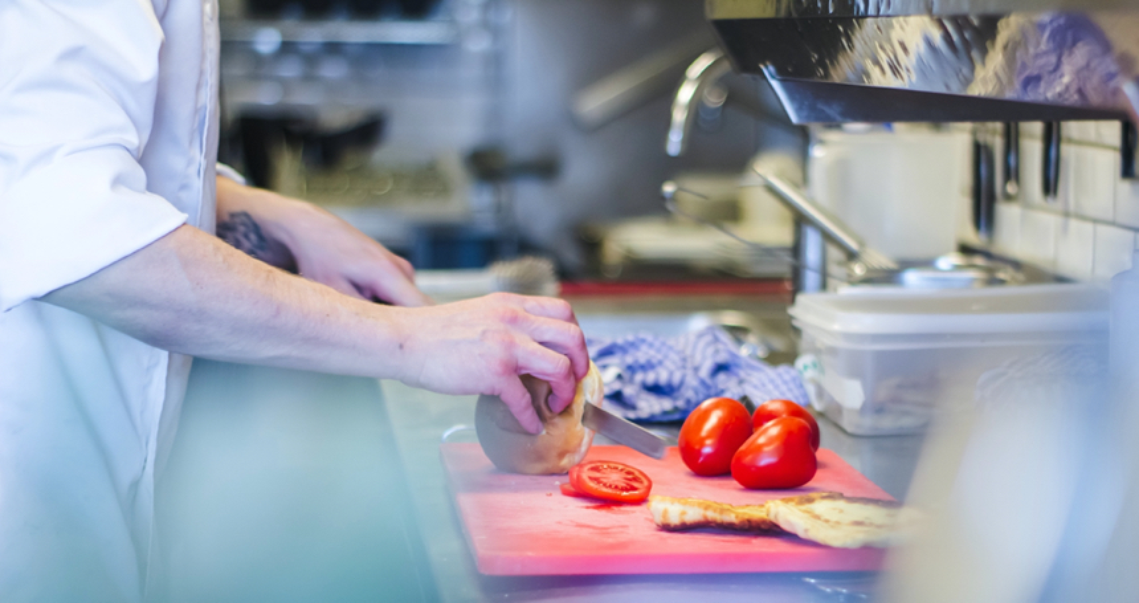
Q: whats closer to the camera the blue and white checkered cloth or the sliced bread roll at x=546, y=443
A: sliced bread roll
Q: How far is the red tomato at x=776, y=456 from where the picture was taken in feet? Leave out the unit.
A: 4.6
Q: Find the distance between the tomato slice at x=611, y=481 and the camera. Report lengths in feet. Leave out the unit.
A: 4.6
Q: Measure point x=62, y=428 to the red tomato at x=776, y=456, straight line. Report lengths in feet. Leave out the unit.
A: 2.1
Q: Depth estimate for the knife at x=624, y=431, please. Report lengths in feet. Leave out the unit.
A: 4.9
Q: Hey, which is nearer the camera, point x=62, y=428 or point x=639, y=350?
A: point x=62, y=428
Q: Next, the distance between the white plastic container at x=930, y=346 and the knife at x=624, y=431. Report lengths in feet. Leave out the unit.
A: 1.1
